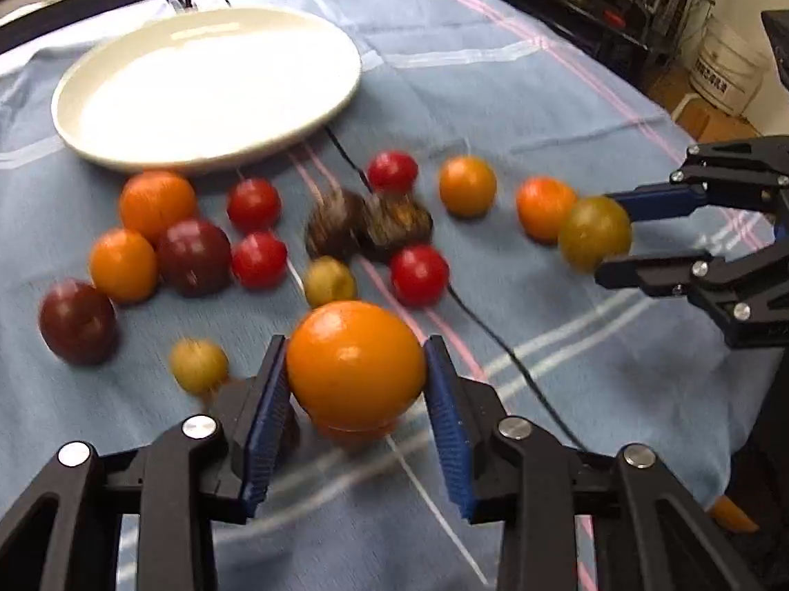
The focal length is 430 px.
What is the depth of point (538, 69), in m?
0.412
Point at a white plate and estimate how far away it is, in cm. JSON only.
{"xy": [198, 89], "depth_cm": 32.5}
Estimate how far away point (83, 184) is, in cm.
25.5
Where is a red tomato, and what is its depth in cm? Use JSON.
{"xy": [421, 273], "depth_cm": 20.7}
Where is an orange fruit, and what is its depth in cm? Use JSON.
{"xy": [355, 367], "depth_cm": 9.8}
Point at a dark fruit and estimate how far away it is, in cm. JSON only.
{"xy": [79, 332], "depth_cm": 16.2}
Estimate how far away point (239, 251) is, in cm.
20.7
